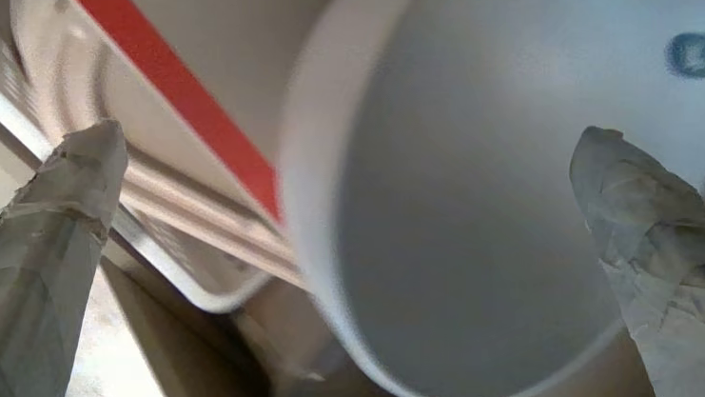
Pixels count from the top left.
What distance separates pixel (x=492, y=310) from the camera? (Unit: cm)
16.4 cm.
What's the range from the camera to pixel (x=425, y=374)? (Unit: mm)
I'd say 139 mm.
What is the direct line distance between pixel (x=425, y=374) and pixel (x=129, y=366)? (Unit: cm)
Around 67.2 cm, point to point.
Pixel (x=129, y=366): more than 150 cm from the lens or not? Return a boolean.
False
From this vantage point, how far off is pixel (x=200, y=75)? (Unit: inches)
It's about 5.8 in away.
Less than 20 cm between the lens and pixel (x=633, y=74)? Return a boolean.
True
